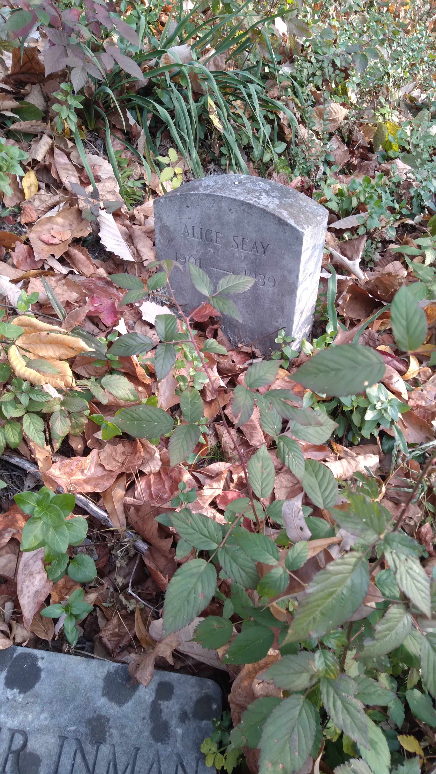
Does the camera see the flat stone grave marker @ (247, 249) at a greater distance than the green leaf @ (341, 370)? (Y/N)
Y

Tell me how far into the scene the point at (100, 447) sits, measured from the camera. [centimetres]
Close to 110 centimetres.

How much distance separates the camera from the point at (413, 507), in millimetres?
Looks like 1116 millimetres.

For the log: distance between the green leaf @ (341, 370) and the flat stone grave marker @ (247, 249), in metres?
0.86 metres

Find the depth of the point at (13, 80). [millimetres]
1577 millimetres.

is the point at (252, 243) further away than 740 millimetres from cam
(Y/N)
Y

